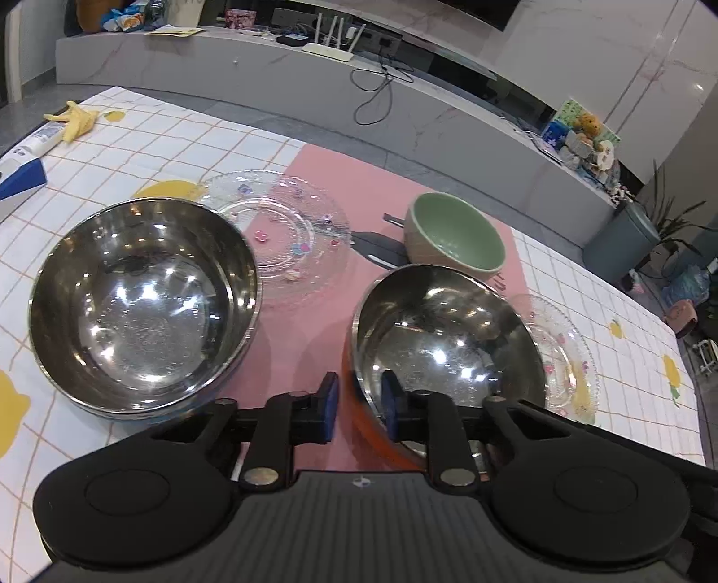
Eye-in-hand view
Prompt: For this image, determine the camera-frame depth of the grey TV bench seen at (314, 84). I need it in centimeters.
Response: 112.4 cm

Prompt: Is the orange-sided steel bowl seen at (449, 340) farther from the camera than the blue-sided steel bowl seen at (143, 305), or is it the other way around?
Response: the orange-sided steel bowl

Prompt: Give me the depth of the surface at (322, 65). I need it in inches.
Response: 41.6 in

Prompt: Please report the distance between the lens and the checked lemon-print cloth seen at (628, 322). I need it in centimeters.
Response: 42.3 cm

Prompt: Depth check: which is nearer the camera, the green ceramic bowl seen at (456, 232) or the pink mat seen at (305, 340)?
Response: the pink mat

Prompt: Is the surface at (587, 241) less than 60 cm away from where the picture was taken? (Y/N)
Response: N

